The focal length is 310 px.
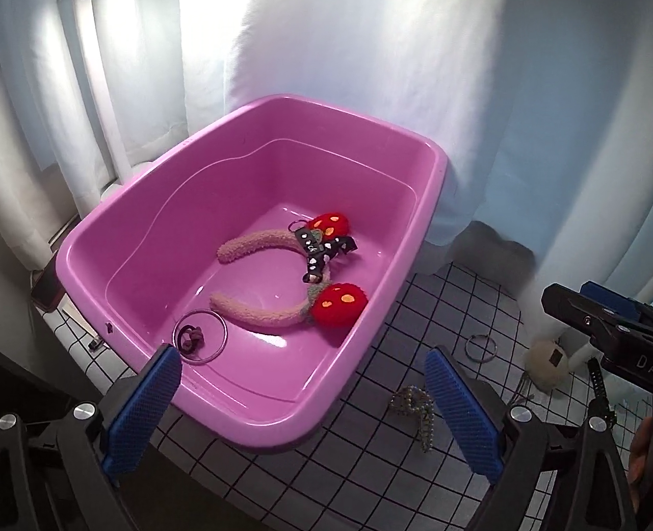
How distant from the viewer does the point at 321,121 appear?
376 millimetres

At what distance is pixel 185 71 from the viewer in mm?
391

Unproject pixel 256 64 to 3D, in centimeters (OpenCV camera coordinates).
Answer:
(-7.9, -23.8, 30.9)

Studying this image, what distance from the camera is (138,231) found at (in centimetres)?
27.0

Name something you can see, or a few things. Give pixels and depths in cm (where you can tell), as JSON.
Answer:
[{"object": "black spotted bow", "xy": [321, 248], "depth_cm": 41.0}, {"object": "pink tub", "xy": [253, 422], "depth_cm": 14.6}, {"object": "phone", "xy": [47, 294], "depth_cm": 34.2}, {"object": "dark hair tie", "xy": [200, 336]}, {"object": "black strap", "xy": [602, 391]}, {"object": "cream fuzzy ball", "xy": [547, 358], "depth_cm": 34.3}]

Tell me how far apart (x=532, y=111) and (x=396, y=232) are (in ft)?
0.810

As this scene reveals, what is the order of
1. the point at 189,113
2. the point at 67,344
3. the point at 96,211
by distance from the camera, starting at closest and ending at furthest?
the point at 96,211 < the point at 67,344 < the point at 189,113

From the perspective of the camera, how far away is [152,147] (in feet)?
1.654

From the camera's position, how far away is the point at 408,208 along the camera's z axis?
0.387 m

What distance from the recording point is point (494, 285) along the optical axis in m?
0.459

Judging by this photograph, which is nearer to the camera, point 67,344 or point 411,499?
point 411,499

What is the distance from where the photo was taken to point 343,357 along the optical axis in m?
0.171

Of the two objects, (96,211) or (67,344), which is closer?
(96,211)

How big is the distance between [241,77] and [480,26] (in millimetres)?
269

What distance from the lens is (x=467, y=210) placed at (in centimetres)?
35.5

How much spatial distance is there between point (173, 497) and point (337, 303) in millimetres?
937

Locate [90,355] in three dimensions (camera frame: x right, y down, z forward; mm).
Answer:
(-305, 121, 311)

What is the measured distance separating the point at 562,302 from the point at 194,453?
0.355 meters
